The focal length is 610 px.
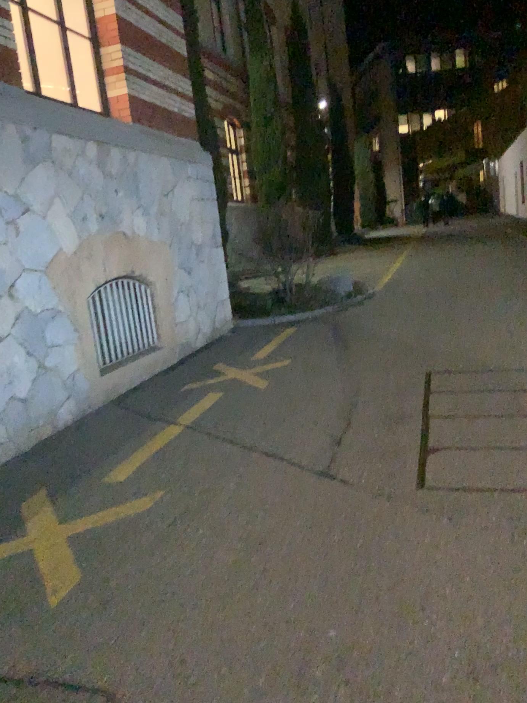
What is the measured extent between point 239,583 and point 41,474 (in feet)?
6.17

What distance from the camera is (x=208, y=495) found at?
325 cm

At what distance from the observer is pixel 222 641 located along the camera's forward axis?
2.09 meters

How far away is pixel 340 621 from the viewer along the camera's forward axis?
212 centimetres

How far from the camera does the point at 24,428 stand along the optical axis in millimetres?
4253

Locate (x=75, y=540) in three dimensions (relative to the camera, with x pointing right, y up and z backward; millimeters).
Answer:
(-888, -898, -2898)

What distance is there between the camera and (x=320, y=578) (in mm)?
2402

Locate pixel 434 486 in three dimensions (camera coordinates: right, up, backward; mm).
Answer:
(868, -683, -3099)

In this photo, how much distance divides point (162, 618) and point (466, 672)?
1072mm

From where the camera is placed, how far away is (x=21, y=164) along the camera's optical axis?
4.40 metres

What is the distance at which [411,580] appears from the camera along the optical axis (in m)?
2.33

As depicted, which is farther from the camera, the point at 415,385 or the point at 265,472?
the point at 415,385

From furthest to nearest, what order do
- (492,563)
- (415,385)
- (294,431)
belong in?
1. (415,385)
2. (294,431)
3. (492,563)

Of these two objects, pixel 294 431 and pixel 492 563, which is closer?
pixel 492 563

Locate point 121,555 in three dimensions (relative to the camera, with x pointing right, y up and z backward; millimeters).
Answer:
(-633, -911, -2735)

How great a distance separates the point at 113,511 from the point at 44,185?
2740 millimetres

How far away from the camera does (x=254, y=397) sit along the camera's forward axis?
16.2 ft

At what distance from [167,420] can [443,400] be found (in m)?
2.02

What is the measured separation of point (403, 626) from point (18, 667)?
4.30 ft

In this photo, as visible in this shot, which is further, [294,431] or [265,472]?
[294,431]

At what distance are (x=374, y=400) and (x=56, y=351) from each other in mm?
2438

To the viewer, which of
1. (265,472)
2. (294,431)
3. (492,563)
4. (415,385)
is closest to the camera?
(492,563)

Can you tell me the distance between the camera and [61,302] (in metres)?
4.73
